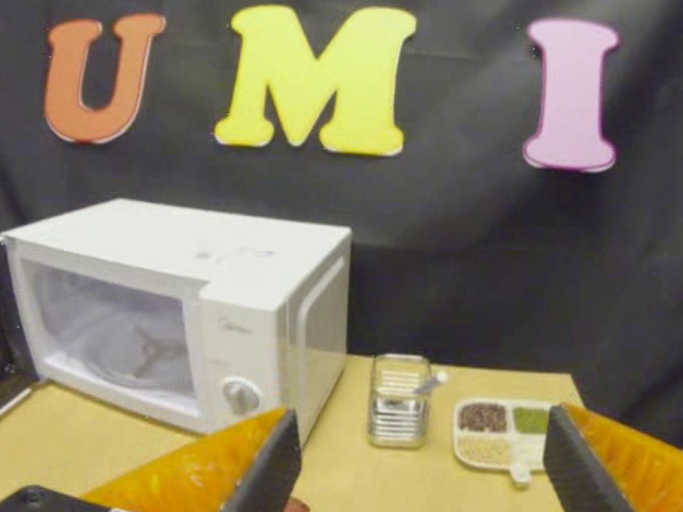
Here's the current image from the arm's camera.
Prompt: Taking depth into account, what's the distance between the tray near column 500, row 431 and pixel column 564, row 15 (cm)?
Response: About 76.4 centimetres apart.

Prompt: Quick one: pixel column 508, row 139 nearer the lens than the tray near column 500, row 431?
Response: Nope.

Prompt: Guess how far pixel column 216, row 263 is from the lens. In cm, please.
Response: Depth: 54.1 centimetres.

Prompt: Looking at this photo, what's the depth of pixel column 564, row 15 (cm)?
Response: 67.4 centimetres or so.

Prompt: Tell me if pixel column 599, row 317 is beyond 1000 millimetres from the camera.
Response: Nope.

